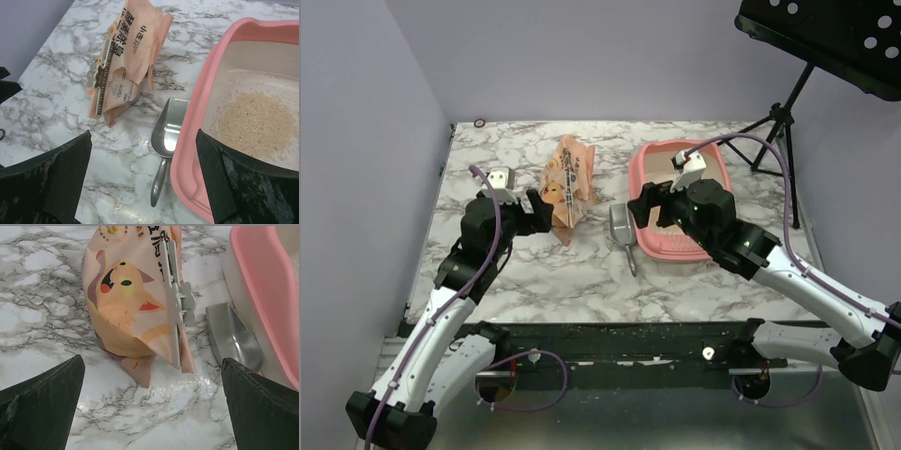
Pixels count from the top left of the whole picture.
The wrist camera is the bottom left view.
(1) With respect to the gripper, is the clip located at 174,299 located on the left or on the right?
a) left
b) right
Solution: b
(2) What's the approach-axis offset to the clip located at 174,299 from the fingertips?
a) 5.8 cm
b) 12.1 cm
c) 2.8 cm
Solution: b
